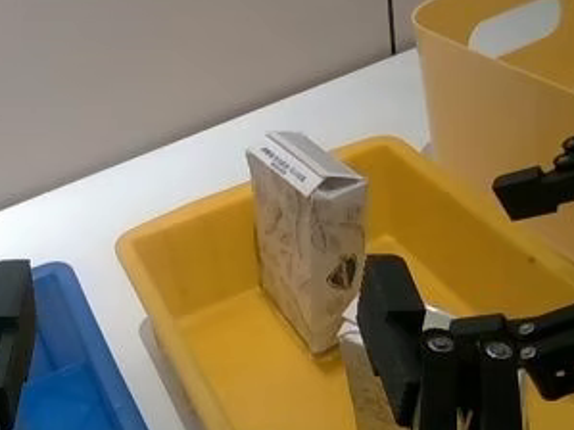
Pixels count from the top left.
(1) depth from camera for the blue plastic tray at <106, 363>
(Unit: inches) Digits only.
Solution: 13.7
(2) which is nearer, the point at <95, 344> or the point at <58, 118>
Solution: point at <95, 344>
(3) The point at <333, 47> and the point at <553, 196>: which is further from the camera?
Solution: point at <333, 47>
